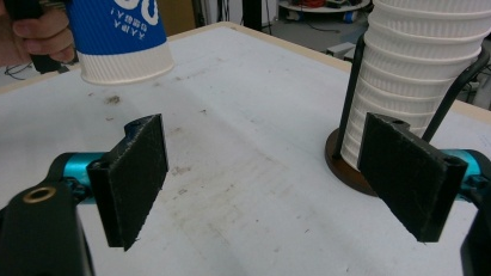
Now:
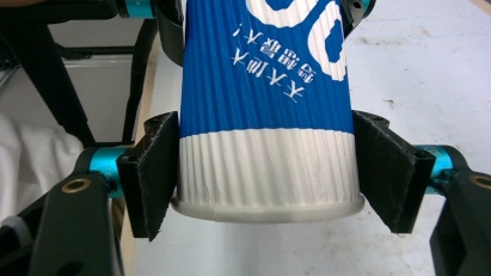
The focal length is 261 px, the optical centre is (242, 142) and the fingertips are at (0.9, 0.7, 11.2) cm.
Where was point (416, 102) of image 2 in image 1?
[221, 104]
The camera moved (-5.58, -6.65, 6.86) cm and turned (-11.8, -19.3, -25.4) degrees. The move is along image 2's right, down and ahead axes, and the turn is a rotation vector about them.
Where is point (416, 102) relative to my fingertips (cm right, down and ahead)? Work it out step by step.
Match in image 1: (221, 104)
Lens distortion: small
With the camera's turn undone = (221, 104) rotated by (11.8, 19.3, 25.4) degrees = (342, 60)
Parallax in x = 342 − 416 = -74 px
Pixels from centre = 342 − 242 = 100 px
Depth = (focal length × move right − pixels from centre × move ahead) / parallax = (261 × (-5.58) − 100 × 6.86) / (-74) = (-1456.38 − 686) / (-74) = -2142.38 / (-74) = 29.0 cm
Right of the camera ≈ 19.5 cm
Down from the camera ≈ -4.6 cm
Offset = (right, down, depth) − fingertips = (19.5, -4.6, 29.0) − (0.9, 0.7, 11.2) = (18.6, -5.3, 17.8) cm
Would closing now pinch that exact spot? no
